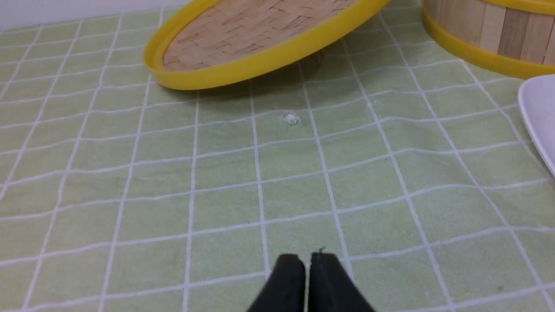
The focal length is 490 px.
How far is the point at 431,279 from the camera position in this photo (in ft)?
0.882

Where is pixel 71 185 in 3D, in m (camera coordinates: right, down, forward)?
(-0.153, 0.022, 0.369)

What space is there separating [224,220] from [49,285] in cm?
11.1

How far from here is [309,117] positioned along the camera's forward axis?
39.8cm

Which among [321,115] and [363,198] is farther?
[321,115]

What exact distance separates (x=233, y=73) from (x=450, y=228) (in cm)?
19.2

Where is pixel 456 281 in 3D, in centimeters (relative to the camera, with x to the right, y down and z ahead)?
(9.9, 6.9, 26.6)

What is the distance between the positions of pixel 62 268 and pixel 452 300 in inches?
9.21

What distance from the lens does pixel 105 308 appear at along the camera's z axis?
283 millimetres

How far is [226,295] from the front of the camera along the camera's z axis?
0.279 m

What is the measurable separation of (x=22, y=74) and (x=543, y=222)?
0.491m

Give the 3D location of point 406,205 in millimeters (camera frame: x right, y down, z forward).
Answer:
(84, 32, 311)

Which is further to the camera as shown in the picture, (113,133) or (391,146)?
(113,133)

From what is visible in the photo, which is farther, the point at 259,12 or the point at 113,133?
the point at 259,12

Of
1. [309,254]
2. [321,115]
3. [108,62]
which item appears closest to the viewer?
[309,254]

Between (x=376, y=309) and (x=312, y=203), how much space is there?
0.088 metres

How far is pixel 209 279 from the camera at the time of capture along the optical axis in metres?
0.289

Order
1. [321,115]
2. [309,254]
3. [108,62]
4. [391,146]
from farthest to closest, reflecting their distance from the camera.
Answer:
1. [108,62]
2. [321,115]
3. [391,146]
4. [309,254]

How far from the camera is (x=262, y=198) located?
0.335m

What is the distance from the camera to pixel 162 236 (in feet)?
1.049

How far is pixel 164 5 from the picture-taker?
603 millimetres

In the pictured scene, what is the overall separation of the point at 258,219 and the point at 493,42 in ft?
0.827

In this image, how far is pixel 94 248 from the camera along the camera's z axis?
1.044ft
